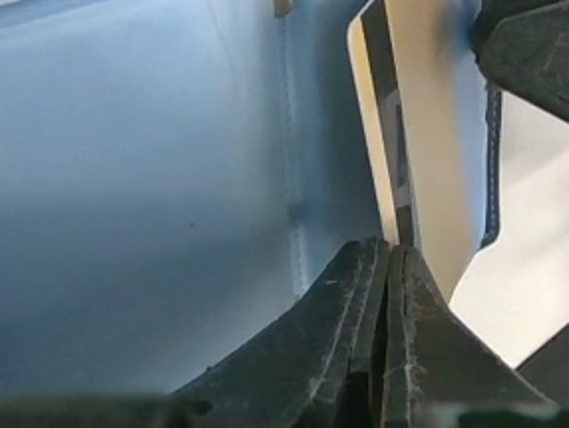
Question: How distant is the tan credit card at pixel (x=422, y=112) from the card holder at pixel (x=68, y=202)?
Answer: 7.9 centimeters

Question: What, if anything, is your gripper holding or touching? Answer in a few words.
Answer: The end of a tan card

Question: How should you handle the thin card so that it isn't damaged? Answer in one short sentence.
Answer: Grip it gently by its edge and move it straight along its length so it doesn't bend.

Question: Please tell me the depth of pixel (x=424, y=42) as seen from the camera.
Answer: 16.3 centimeters

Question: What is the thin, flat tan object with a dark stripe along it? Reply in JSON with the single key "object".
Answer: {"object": "card"}

